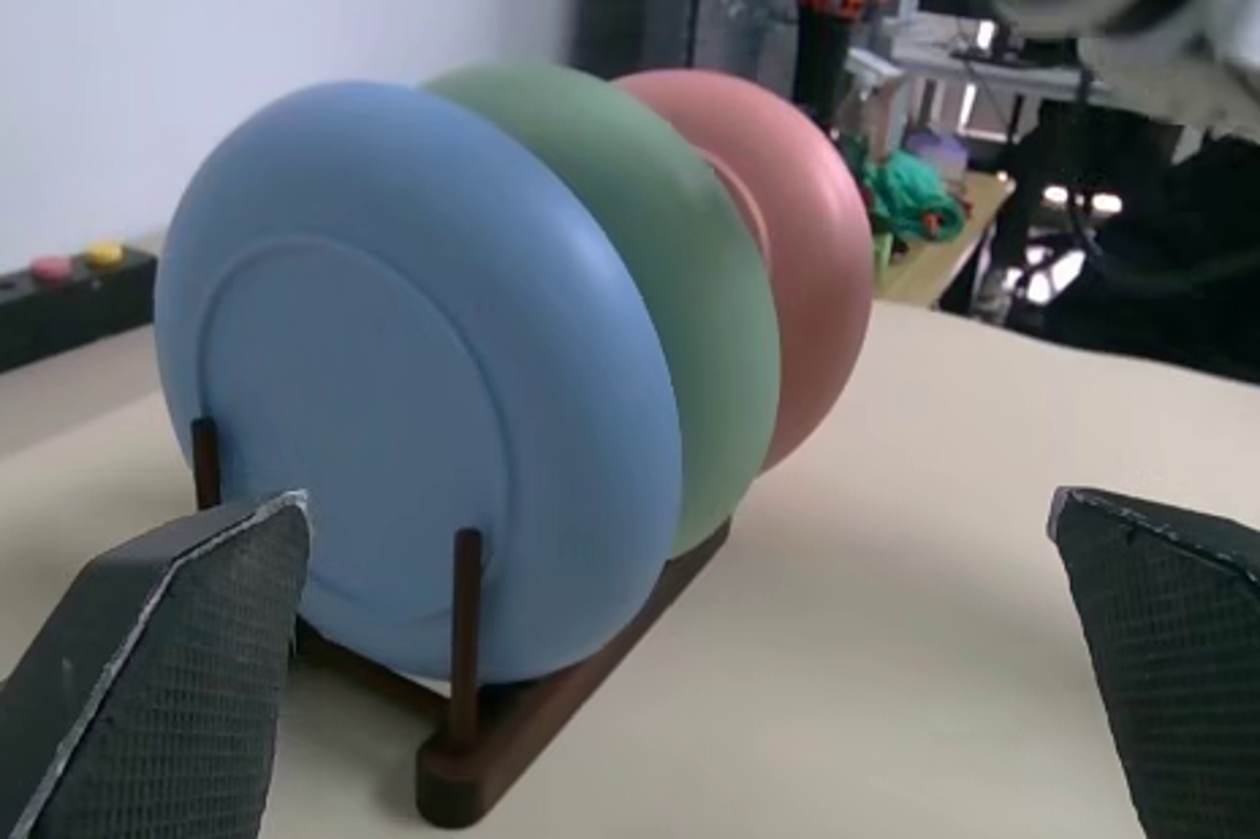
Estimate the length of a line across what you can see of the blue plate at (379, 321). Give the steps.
Real size ~ 16.0 cm
Edge pixels: (238, 131), (610, 633)
Size in pixels = sqrt((610 - 238)**2 + (633 - 131)**2) = 625 px
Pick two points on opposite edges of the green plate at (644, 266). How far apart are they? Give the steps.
Real size ~ 13.2 cm
Edge pixels: (537, 65), (756, 474)
Size in pixels = sqrt((756 - 537)**2 + (474 - 65)**2) = 464 px
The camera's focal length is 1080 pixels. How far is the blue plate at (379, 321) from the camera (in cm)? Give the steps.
Distance from the camera = focal length * real size / size in pixels = 1080 * 16.0 / 625 = 27.6 cm
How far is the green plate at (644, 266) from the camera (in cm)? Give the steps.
Distance from the camera = focal length * real size / size in pixels = 1080 * 13.2 / 464 = 30.7 cm
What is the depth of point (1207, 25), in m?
0.29
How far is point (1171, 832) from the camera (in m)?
0.08
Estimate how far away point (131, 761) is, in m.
0.07
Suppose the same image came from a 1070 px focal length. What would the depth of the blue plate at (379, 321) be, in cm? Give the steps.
Distance from the camera = focal length * real size / size in pixels = 1070 * 16.0 / 625 = 27.4 cm
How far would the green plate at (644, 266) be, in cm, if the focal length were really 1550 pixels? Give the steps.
Distance from the camera = focal length * real size / size in pixels = 1550 * 13.2 / 464 = 44.1 cm
